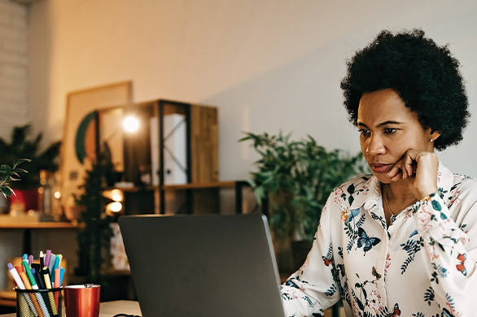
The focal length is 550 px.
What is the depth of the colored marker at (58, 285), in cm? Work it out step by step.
Edge pixels: (59, 267), (56, 305)
True size across the view ≈ 7.4 cm
Size in the image = √((59 − 56)² + (305 − 267)²) = 38 px
Distance = focal length × true size ÷ size in the image = 550 × 7.4 ÷ 38 = 107.1 cm
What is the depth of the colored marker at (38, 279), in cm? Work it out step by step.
Edge pixels: (33, 267), (43, 289)
True size across the view ≈ 4.6 cm
Size in the image = √((43 − 33)² + (289 − 267)²) = 24 px
Distance = focal length × true size ÷ size in the image = 550 × 4.6 ÷ 24 = 105.4 cm
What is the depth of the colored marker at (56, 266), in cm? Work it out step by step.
Edge pixels: (59, 254), (52, 276)
True size across the view ≈ 4.8 cm
Size in the image = √((59 − 52)² + (276 − 254)²) = 23 px
Distance = focal length × true size ÷ size in the image = 550 × 4.8 ÷ 23 = 114.8 cm
